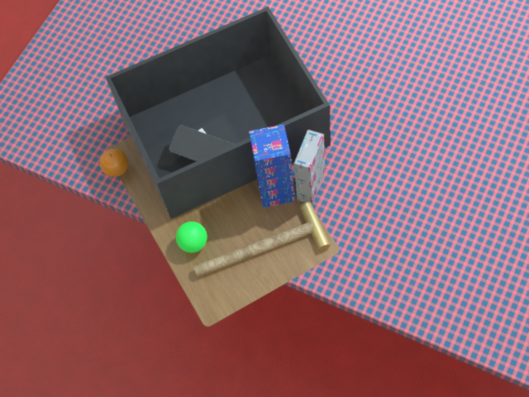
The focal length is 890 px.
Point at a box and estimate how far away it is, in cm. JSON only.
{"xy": [273, 165], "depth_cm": 181.2}
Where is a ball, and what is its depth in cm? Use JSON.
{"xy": [191, 236], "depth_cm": 188.3}
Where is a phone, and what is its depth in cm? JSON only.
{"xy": [195, 144], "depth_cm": 199.3}
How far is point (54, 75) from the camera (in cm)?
217.7
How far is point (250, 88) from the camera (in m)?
2.114
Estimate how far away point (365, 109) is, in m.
2.067
